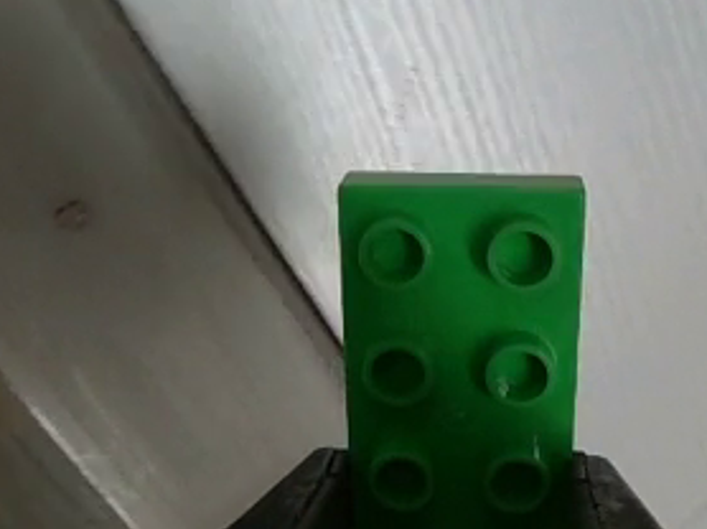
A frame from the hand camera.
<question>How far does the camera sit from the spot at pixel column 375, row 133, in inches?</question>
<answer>The spot at pixel column 375, row 133 sits 10.1 in from the camera.</answer>
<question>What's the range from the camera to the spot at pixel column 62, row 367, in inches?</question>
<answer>The distance from the camera to the spot at pixel column 62, row 367 is 10.1 in.</answer>
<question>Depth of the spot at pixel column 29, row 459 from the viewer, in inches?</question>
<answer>The z-distance from the camera to the spot at pixel column 29, row 459 is 9.8 in.</answer>
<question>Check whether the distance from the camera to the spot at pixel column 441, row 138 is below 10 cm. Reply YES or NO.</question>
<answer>NO.</answer>
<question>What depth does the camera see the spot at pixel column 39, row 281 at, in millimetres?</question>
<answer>Relative to the camera, the spot at pixel column 39, row 281 sits at a depth of 250 mm.</answer>
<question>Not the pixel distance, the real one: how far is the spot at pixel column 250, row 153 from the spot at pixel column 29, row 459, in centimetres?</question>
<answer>Taking depth into account, the spot at pixel column 250, row 153 and the spot at pixel column 29, row 459 are 9.1 cm apart.</answer>
